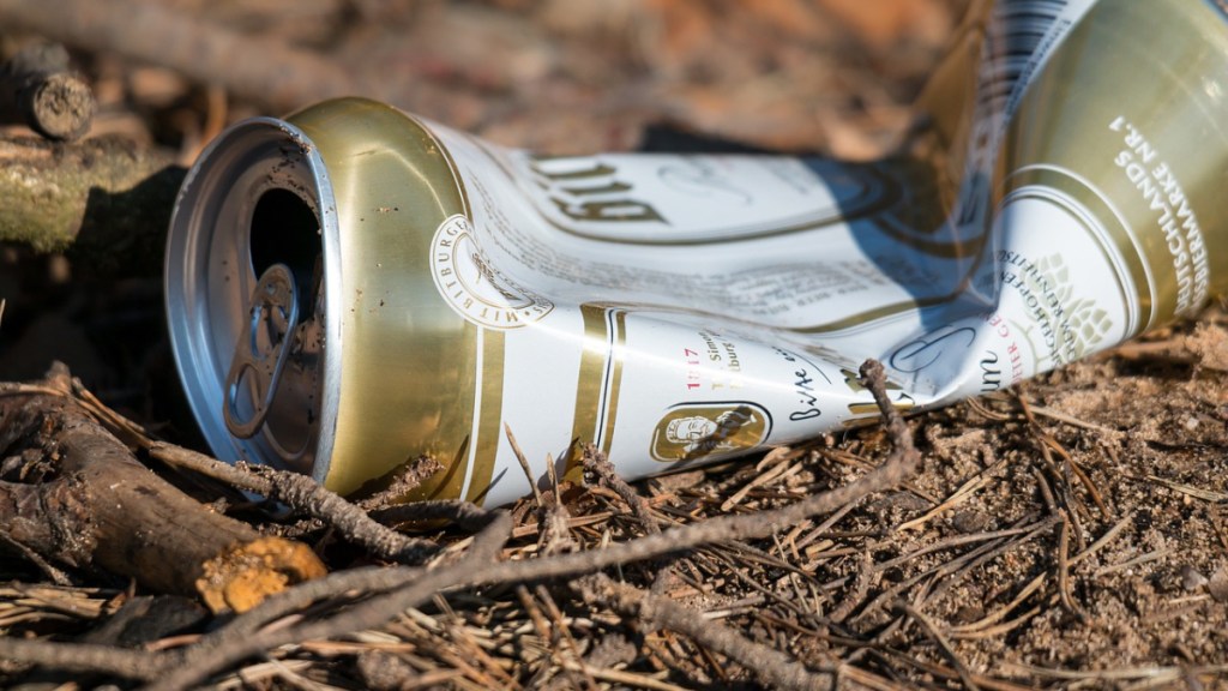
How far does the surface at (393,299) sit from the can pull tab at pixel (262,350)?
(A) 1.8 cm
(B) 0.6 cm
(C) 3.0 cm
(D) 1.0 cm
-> (C) 3.0 cm
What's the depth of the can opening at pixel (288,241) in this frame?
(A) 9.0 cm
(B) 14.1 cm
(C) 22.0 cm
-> (C) 22.0 cm
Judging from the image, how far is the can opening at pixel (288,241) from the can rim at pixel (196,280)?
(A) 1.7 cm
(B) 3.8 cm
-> (A) 1.7 cm
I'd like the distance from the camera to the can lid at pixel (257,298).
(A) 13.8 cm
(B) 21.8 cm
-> (B) 21.8 cm
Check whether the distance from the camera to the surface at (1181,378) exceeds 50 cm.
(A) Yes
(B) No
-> (B) No
